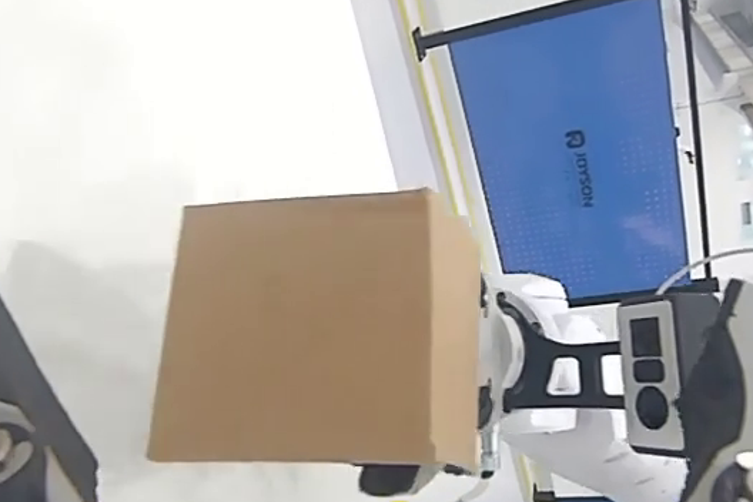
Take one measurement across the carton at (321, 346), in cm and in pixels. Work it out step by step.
Physical size: about 7.8 cm
Opposite edges: (313, 462), (332, 196)
Apparent size = sqrt((332 - 313)^2 + (462 - 196)^2) = 267 px
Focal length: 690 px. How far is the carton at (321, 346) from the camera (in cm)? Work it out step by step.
Depth = focal length * physical size / apparent size = 690 * 7.8 / 267 = 20.2 cm
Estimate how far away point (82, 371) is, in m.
0.278
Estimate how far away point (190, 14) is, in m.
0.384
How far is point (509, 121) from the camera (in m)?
3.163
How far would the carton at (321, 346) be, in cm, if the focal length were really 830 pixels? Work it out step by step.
Depth = focal length * physical size / apparent size = 830 * 7.8 / 267 = 24.2 cm
